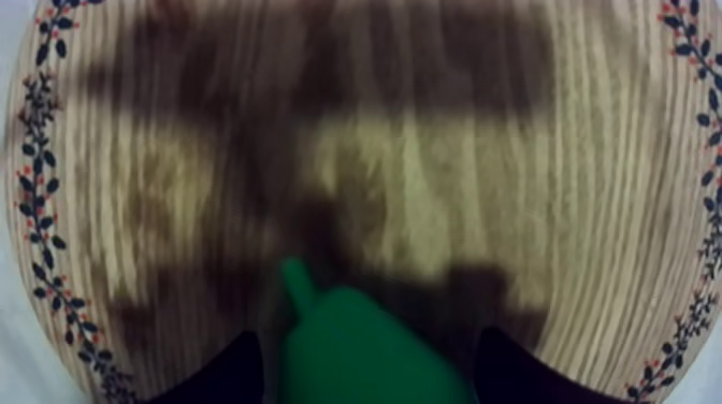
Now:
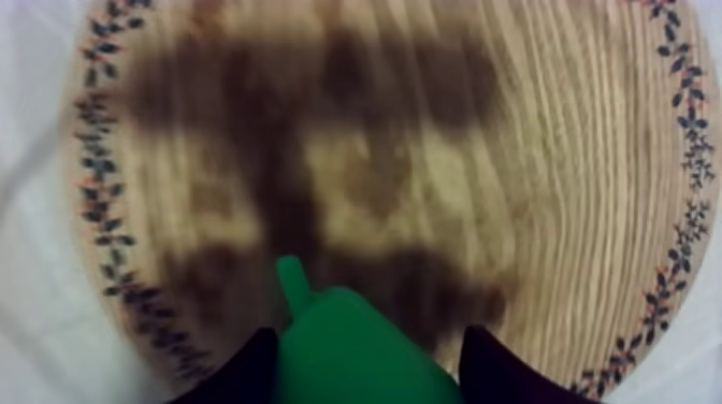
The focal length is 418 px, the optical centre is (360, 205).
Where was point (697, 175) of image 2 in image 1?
[712, 265]
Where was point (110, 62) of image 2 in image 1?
[63, 39]
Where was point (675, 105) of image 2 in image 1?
[704, 184]
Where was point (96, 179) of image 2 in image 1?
[33, 170]
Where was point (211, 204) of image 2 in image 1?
[150, 219]
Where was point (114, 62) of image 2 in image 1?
[67, 40]
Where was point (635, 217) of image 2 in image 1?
[635, 304]
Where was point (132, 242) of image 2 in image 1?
[64, 245]
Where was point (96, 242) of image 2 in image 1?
[30, 237]
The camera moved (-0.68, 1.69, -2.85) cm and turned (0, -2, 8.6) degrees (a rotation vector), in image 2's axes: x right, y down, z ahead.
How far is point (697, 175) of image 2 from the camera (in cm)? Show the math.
In image 1: (712, 265)
Lens distortion: too large to triangulate
Depth ≈ 15.4 cm
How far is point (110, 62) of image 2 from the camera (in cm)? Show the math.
In image 1: (63, 39)
Lens distortion: too large to triangulate
Depth ≈ 15.4 cm
